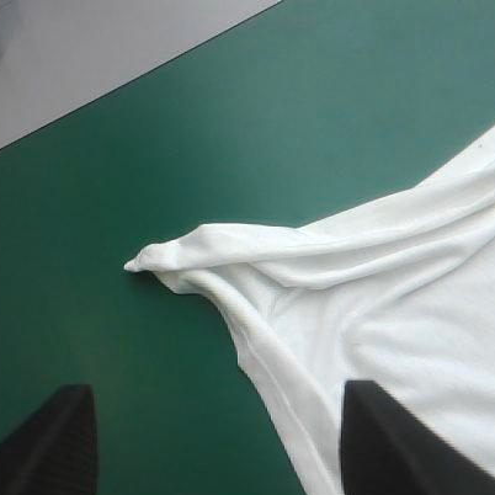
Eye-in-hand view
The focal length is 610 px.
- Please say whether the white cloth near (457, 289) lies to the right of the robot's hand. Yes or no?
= yes
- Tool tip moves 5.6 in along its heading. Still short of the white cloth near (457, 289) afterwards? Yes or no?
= yes
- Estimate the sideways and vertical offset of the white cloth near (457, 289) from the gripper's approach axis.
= right 6.9 in and down 3.9 in
